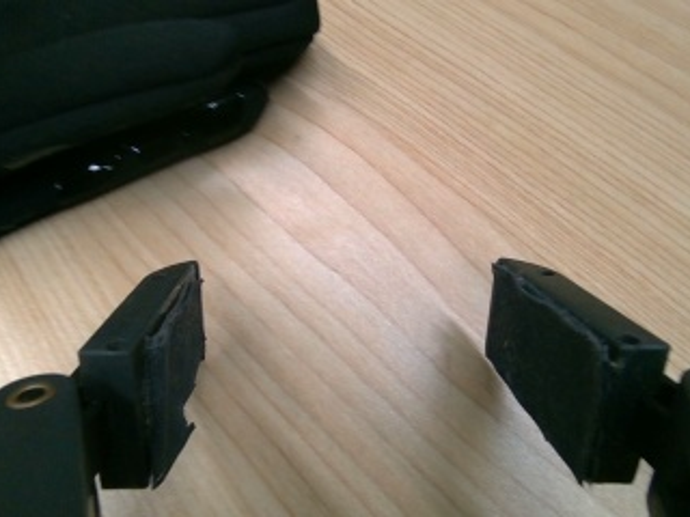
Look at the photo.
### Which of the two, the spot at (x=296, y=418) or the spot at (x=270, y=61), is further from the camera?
The spot at (x=270, y=61).

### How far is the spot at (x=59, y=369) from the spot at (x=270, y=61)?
About 104 millimetres.

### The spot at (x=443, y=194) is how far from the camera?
About 134 millimetres.

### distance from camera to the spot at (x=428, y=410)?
About 106 millimetres.

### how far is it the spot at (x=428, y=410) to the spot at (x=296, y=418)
About 29 millimetres.

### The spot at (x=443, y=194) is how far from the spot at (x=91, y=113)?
About 95 millimetres.

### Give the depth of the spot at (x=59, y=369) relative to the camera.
About 101 millimetres.

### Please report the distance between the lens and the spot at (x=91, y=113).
About 113 millimetres.

